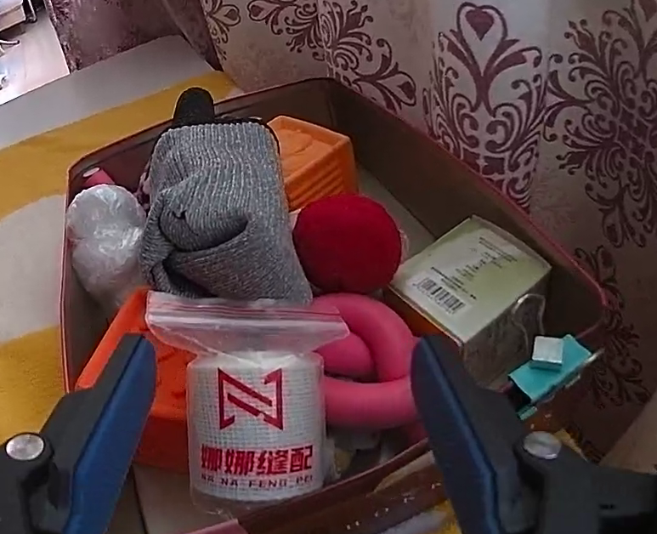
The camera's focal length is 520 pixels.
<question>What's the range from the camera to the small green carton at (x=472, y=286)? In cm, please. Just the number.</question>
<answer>18.5</answer>
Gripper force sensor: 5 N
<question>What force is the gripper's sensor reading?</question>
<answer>The gripper force sensor reads 5 N.</answer>
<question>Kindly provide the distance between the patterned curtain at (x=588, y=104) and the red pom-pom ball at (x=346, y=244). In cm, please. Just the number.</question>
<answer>17.3</answer>
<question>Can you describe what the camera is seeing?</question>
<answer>An open box full of mixed items sits on a yellow and pale surface in front of a curtain with a dark red pattern. Inside are a folded grey knitted item, a red ball, a thick pink looped object, orange plastic containers, a pale green carton and a clear zip bag with red lettering. The two jaws of a gripper reach in from the bottom of the view.</answer>
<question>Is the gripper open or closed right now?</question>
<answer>The gripper is open.</answer>
